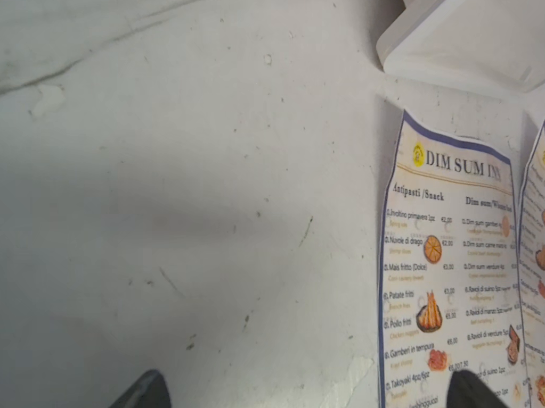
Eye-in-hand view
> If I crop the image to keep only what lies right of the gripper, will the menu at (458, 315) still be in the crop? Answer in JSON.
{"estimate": "yes"}
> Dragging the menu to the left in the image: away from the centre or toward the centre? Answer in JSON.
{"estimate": "toward the centre"}
